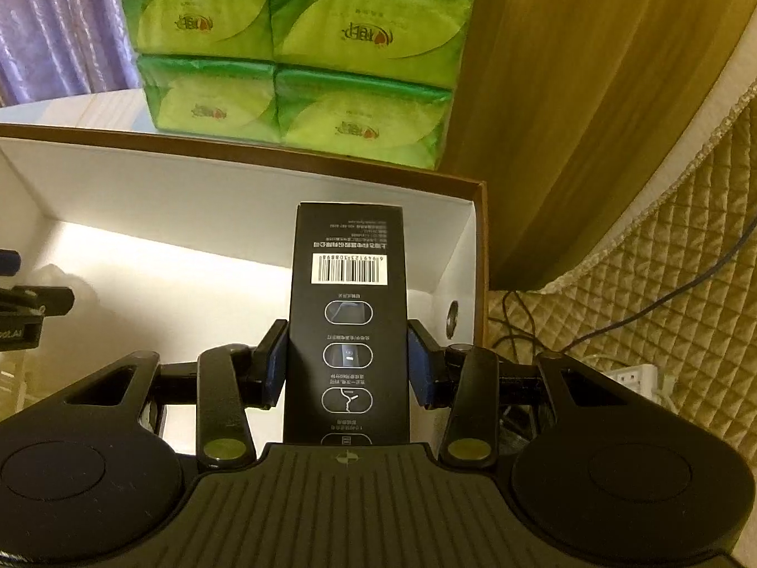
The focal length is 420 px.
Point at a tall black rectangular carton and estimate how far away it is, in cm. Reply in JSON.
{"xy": [351, 318], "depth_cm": 13.2}
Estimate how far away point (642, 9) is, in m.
0.320
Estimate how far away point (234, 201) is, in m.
0.227
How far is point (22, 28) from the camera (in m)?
0.976
